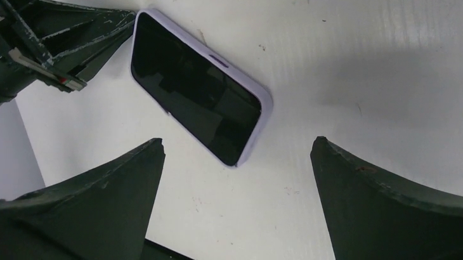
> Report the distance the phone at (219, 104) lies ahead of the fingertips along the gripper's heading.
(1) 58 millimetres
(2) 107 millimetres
1
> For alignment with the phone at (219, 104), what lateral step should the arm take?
16 millimetres to the left
